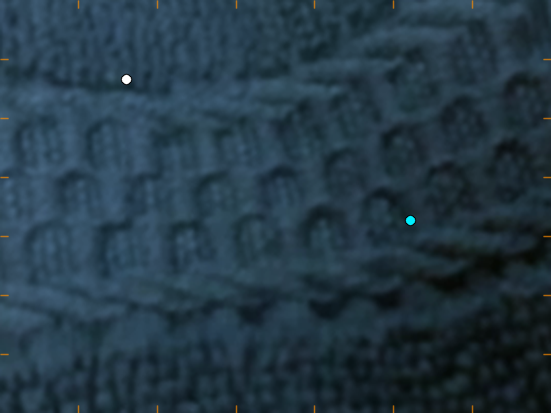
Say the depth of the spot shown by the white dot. roughly 4.9 in
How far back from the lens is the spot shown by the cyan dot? roughly 4.5 in
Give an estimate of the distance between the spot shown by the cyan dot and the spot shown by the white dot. roughly 1.2 in
